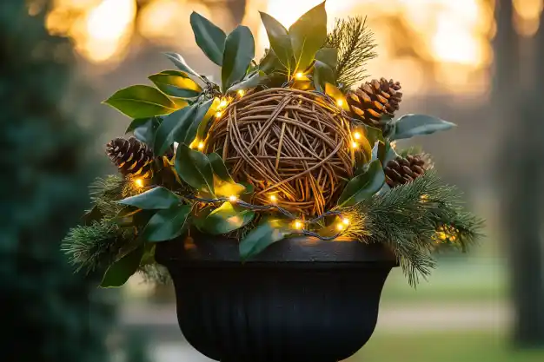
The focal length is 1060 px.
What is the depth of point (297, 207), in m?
1.639
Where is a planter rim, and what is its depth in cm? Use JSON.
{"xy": [274, 253], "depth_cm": 158.8}
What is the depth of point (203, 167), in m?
1.600
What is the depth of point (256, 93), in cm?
169.1
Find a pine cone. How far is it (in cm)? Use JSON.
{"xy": [374, 102], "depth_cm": 171.7}
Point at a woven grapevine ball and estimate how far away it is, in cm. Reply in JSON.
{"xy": [286, 148], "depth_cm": 163.8}
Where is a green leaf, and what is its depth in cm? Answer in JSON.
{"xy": [141, 102], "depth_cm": 171.4}
